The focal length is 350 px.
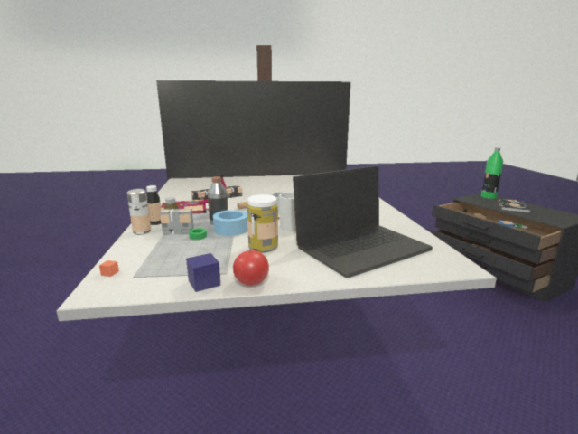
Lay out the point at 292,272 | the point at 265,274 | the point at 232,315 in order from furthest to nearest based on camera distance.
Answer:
the point at 232,315
the point at 292,272
the point at 265,274

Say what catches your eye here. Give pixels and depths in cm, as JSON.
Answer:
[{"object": "jar", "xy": [263, 222], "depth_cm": 92.2}, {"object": "bottle", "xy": [153, 205], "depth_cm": 114.4}, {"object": "laptop", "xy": [347, 222], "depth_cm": 105.7}]

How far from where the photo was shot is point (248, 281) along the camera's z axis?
2.474ft

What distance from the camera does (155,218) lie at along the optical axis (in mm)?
1158

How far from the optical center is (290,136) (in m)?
1.87

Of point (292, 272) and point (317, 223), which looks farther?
point (317, 223)

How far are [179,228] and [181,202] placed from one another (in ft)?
1.09

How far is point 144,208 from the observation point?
1.06 metres

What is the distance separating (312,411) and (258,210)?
0.75 meters

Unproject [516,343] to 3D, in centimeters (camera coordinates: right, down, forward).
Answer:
(98.6, 54.7, 152.4)

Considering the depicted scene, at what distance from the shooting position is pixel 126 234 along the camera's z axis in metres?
1.08

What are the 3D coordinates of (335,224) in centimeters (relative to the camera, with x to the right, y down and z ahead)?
(13.7, 2.3, 103.4)

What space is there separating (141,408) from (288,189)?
3.364 feet

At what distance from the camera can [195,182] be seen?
5.829ft

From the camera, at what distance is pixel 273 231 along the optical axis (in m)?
0.94

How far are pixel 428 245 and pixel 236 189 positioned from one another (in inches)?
32.47

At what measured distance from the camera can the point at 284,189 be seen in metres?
1.63

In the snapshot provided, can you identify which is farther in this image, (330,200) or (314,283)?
(330,200)
